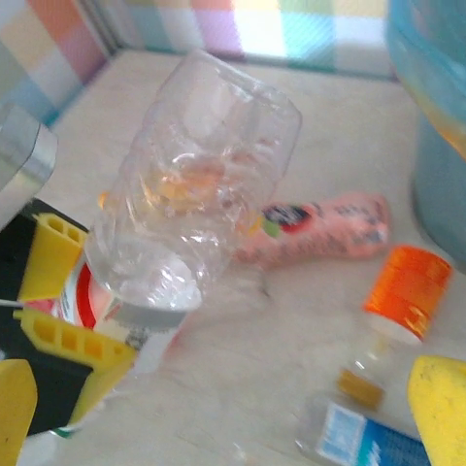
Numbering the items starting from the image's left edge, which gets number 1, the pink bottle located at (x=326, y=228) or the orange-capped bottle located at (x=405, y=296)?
The pink bottle
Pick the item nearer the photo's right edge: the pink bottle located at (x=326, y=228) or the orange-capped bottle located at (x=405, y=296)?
The orange-capped bottle
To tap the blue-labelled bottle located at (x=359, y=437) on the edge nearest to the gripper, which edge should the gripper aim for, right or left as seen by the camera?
Left
